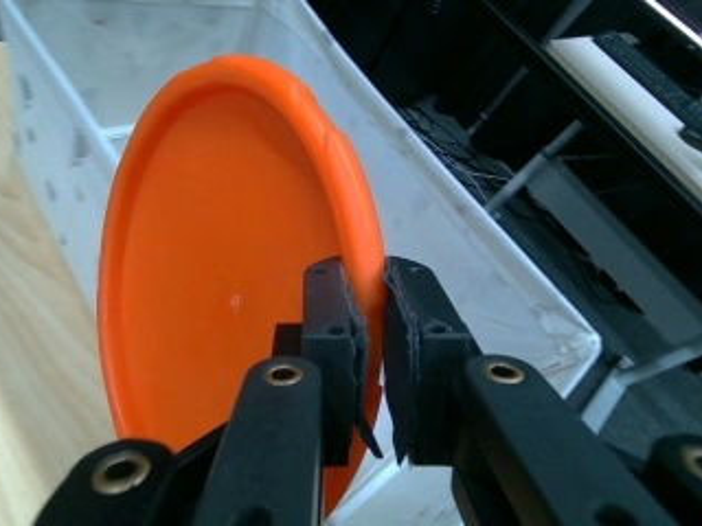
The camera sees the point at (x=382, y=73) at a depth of 175.8 centimetres.
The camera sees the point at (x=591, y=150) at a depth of 175.9 centimetres.
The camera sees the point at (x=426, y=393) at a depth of 7.8 centimetres.
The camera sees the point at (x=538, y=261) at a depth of 202.0 centimetres.
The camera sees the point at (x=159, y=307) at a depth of 22.0 centimetres.
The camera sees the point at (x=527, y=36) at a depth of 106.2 centimetres.
